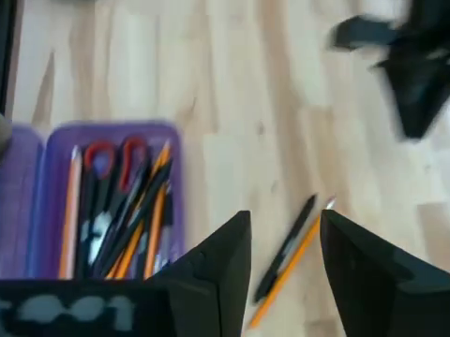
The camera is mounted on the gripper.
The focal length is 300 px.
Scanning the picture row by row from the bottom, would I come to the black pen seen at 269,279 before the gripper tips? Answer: yes
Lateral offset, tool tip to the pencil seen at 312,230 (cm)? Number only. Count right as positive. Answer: +5.0
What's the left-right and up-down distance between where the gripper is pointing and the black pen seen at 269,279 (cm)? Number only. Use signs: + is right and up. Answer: [-0.2, -17.2]
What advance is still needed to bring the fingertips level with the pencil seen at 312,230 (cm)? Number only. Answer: 22.0
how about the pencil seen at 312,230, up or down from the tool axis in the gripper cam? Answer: down
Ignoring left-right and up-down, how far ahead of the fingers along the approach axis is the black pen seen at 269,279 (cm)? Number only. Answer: 17.9
